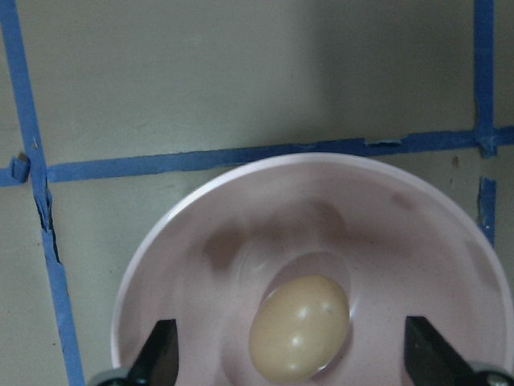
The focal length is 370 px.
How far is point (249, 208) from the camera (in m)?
0.18
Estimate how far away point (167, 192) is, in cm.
20.1
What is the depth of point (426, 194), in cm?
13.1
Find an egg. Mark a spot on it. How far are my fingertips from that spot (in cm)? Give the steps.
Where the fingertips would meet: pixel (287, 327), depth ≈ 16.0 cm
Egg: pixel (299, 330), depth ≈ 17.0 cm
Forward = object depth - fingertip depth = 17.0 - 16.0 = 1.0 cm
Right of the fingertips ≈ 0.6 cm
Down from the fingertips ≈ 0.4 cm
Total distance = sqrt(forward^2 + right^2 + down^2) = sqrt(1.0^2 + 0.6^2 + 0.4^2) = 1.2 cm
